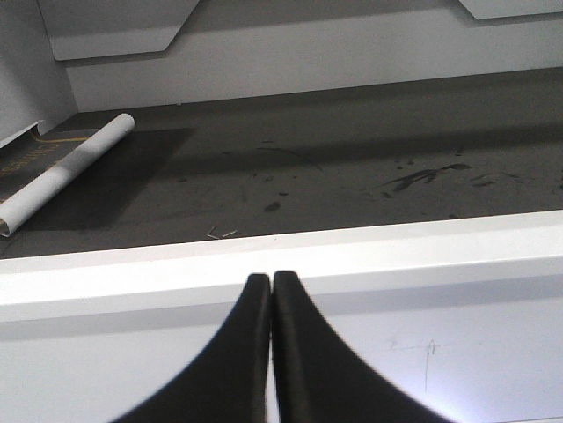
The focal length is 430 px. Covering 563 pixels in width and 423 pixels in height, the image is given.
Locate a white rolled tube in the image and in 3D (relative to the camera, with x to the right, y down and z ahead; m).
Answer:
(71, 173), at (-0.286, -0.030, 0.618)

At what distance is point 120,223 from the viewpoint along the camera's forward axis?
0.506 metres

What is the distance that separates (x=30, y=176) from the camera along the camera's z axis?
67.2 centimetres

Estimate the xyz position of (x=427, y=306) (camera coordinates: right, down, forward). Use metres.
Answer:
(0.139, 0.100, 0.387)

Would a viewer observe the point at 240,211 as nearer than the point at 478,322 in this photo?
No

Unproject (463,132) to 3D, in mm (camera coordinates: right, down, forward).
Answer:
(301, -97, 678)

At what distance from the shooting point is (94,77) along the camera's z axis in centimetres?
104.3

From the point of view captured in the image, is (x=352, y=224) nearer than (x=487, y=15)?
Yes

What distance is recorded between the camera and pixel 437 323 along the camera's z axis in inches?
15.54

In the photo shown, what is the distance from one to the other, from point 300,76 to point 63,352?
0.822 metres

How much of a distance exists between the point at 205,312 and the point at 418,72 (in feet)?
2.896

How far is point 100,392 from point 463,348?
35.0cm

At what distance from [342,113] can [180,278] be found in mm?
579

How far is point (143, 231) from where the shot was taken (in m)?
0.483

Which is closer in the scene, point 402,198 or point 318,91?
point 402,198

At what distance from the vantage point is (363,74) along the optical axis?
104.9 centimetres

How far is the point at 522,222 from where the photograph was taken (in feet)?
1.282

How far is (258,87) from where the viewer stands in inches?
41.75
